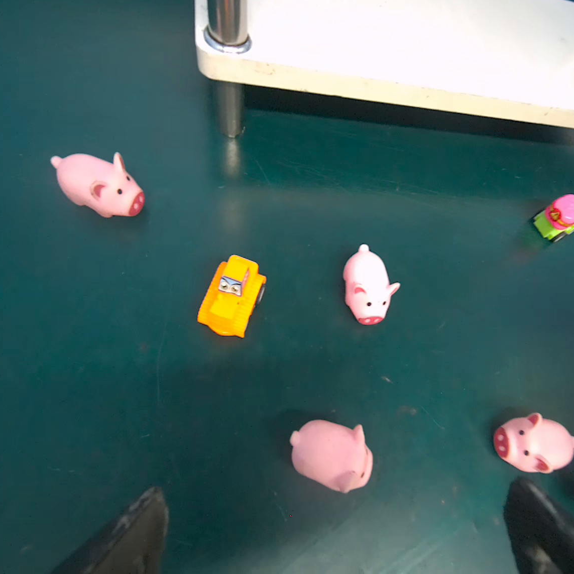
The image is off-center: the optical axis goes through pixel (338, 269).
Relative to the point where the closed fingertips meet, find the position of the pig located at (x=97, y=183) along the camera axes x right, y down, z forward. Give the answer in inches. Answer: (-5.6, -4.7, 4.3)
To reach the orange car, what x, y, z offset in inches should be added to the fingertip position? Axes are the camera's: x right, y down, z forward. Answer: (-2.2, -2.3, 4.0)
